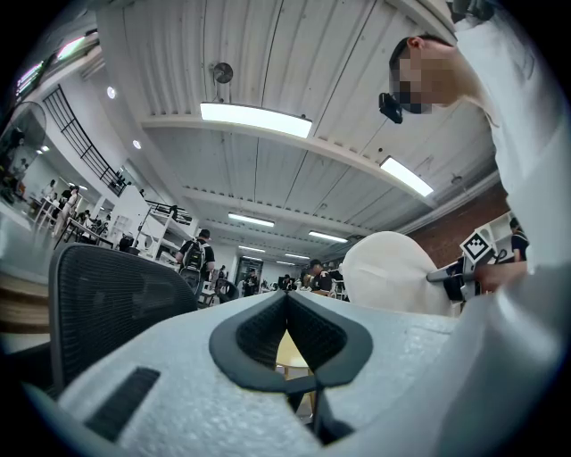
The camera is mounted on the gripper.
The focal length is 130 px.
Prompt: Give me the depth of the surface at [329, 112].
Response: 1.25 m

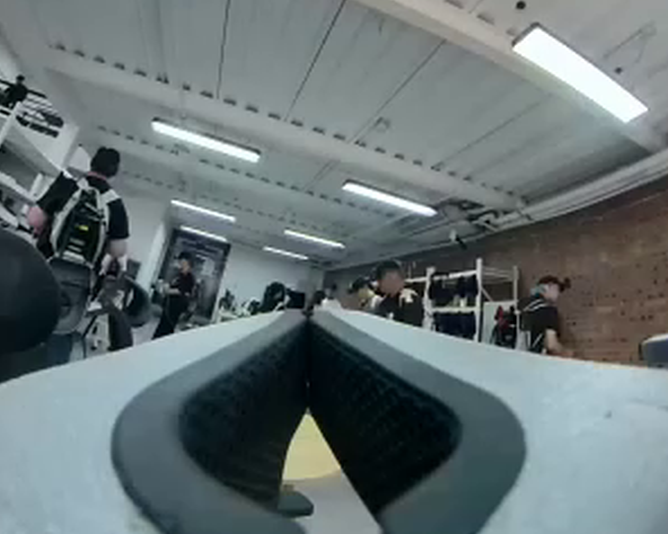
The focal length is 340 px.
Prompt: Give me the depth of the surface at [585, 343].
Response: 3.08 m

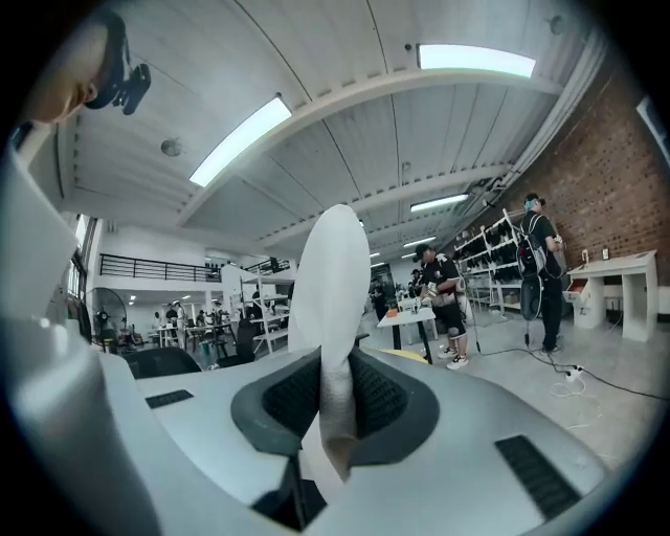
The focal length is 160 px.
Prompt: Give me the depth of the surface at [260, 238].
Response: 3.53 m

